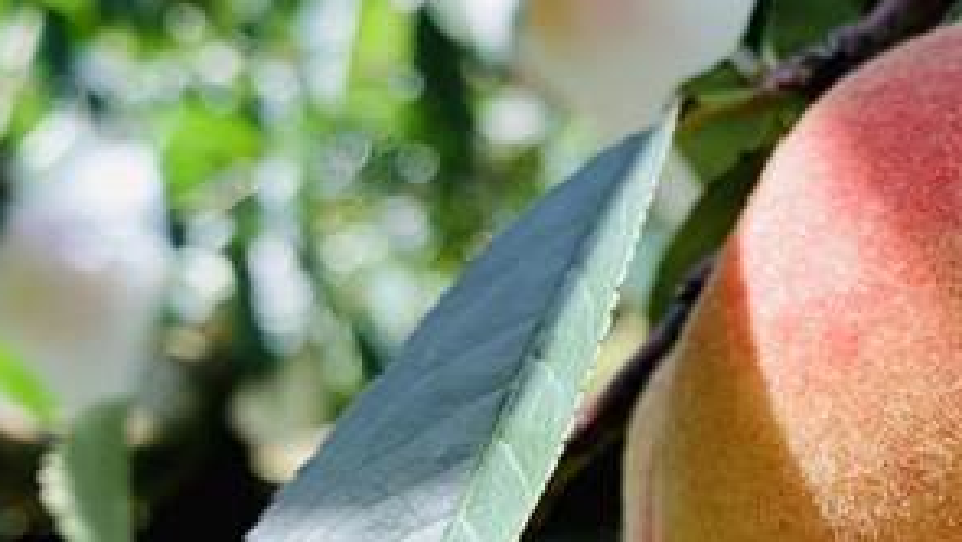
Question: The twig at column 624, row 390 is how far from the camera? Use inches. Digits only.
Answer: 10.8

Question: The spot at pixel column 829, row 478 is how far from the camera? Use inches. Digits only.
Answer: 9.2

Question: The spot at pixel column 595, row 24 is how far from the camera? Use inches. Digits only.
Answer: 15.1

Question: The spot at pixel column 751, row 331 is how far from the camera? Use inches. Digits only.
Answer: 9.4

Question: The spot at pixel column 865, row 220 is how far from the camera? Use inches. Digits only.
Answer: 9.3

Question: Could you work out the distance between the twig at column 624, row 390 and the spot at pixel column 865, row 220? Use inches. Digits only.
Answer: 1.9

